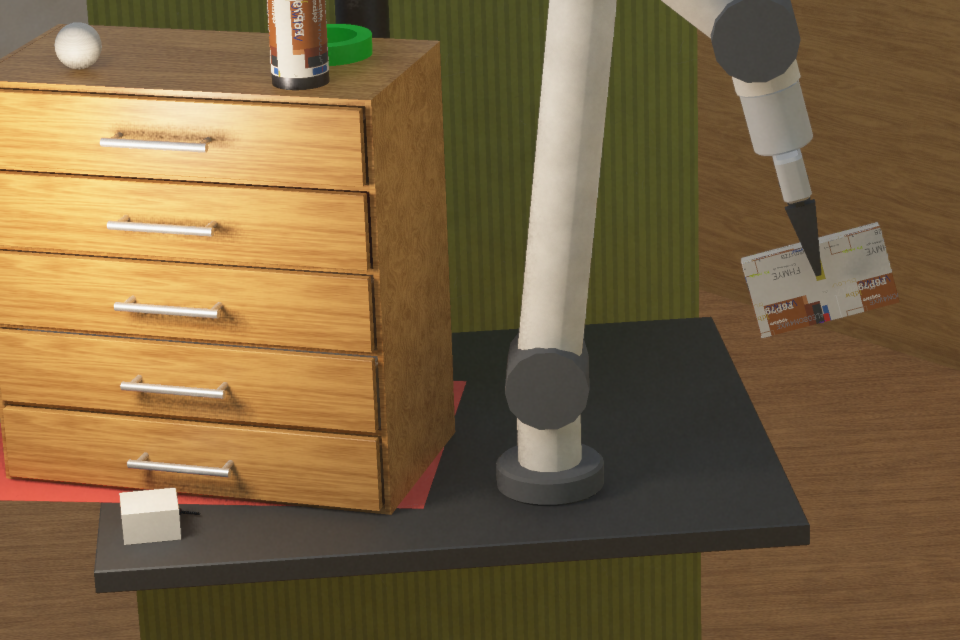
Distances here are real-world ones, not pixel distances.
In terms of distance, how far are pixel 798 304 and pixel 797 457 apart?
243.9 centimetres

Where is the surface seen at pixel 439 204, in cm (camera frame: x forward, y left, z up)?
(354.8, 5.1, 14.5)

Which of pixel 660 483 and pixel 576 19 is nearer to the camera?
pixel 576 19

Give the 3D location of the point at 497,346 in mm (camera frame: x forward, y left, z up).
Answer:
(3972, -25, -37)

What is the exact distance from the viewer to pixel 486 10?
4060 mm

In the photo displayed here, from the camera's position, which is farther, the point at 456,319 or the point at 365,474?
the point at 456,319

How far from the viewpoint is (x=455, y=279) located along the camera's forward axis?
13.774ft

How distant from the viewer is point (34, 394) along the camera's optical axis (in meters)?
3.52

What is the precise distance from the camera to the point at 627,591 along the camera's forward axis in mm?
4403

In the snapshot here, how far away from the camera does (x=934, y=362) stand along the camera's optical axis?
625.5 centimetres

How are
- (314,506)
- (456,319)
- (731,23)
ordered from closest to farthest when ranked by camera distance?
(731,23) → (314,506) → (456,319)

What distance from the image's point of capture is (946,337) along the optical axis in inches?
244.45

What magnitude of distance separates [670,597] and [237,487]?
1128 millimetres

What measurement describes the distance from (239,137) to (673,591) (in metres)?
1.40

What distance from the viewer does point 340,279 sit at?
334.2cm

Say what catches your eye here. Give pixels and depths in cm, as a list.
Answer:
- ball (78, 45): 340.1 cm

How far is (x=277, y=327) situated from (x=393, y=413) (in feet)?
0.58

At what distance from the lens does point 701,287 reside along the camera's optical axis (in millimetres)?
6744
